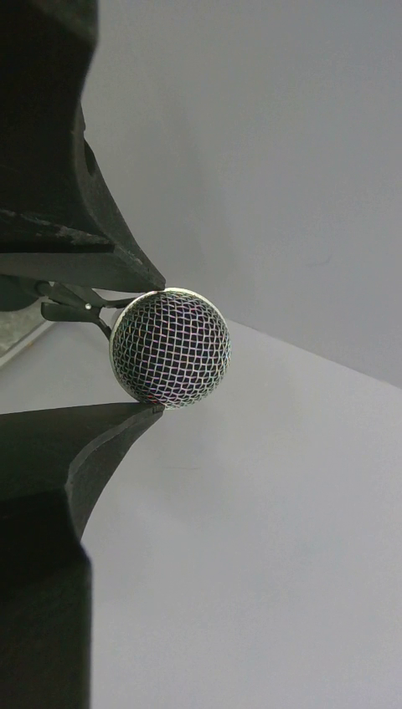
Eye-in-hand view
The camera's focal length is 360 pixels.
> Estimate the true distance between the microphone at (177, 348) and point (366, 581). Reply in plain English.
The distance separating the microphone at (177, 348) and point (366, 581) is roughly 0.232 m.
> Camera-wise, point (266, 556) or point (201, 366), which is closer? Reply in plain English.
Measured from the camera, the closer of point (266, 556) and point (201, 366) is point (201, 366).
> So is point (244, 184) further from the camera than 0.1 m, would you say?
Yes.
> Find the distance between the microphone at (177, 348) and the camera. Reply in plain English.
Relative to the camera, the microphone at (177, 348) sits at a depth of 0.142 m.
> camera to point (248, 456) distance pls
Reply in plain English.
Point (248, 456) is at a depth of 0.343 m.
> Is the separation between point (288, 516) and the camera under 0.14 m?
No.
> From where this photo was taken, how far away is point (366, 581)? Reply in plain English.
Seen from the camera, point (366, 581) lies at a depth of 0.254 m.
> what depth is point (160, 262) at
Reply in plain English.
From where the picture was taken, point (160, 262) is about 0.508 m away.
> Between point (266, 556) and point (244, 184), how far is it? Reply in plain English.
The direct distance between point (244, 184) and point (266, 556) works out to 0.302 m.
